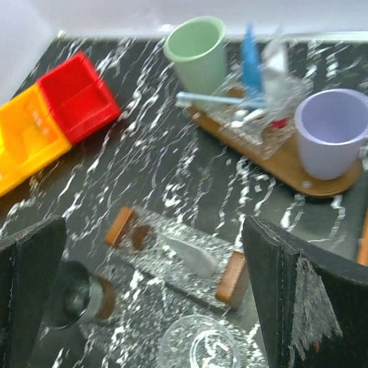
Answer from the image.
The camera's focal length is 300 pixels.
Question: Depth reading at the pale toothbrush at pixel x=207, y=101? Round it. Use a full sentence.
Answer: The photo places the pale toothbrush at pixel x=207, y=101 at a depth of 16 inches.

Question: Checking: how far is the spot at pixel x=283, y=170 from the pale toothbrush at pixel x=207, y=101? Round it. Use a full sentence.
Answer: The spot at pixel x=283, y=170 and the pale toothbrush at pixel x=207, y=101 are 6 inches apart.

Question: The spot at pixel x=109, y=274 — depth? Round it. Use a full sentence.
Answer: The spot at pixel x=109, y=274 lies at roughly 19 inches from the camera.

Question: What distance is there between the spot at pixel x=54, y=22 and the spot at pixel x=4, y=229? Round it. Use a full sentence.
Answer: distance from the spot at pixel x=54, y=22 to the spot at pixel x=4, y=229 is roughly 24 inches

